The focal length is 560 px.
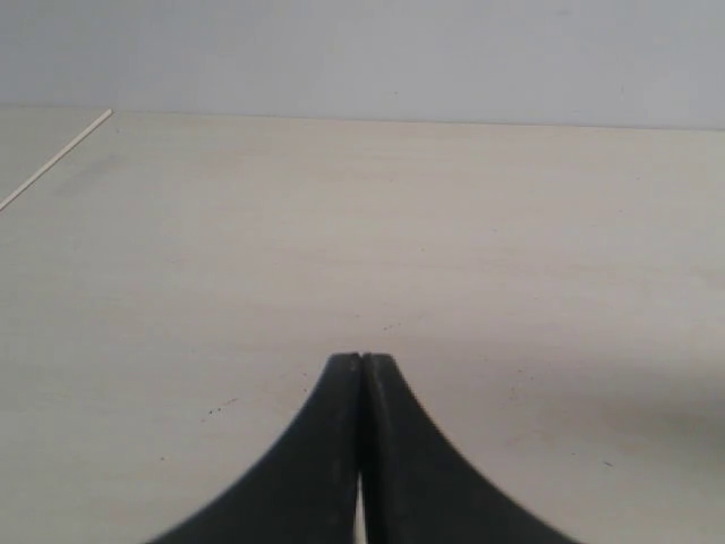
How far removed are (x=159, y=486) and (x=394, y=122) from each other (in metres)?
0.48

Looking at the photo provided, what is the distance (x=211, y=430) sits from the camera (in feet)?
1.04

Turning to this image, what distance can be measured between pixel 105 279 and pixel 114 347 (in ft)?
0.25

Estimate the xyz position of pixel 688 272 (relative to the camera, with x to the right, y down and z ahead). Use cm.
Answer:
(25.1, 2.0, 43.2)

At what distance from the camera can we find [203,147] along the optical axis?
0.61 meters

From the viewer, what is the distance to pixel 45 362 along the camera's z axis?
359 mm

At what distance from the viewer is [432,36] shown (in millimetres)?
598

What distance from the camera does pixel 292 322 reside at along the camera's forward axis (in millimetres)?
387

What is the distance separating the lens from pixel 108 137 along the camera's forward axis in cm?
62.8

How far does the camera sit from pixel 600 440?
12.26 inches

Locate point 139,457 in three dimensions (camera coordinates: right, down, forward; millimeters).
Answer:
(-119, 113, 303)

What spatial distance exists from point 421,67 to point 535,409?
416 millimetres

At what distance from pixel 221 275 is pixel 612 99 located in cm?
47.1

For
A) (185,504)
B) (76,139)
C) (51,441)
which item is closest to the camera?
(185,504)

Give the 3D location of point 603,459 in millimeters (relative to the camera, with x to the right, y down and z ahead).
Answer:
(130, 114, 302)

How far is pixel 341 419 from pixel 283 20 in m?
0.59

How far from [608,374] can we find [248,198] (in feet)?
1.10

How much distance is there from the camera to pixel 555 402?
1.088 feet

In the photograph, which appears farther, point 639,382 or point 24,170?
point 24,170

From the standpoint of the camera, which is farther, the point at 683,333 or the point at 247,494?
the point at 683,333

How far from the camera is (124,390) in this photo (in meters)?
0.34

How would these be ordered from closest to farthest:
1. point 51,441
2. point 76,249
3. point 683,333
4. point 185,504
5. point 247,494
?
point 247,494, point 185,504, point 51,441, point 683,333, point 76,249

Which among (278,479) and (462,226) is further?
(462,226)
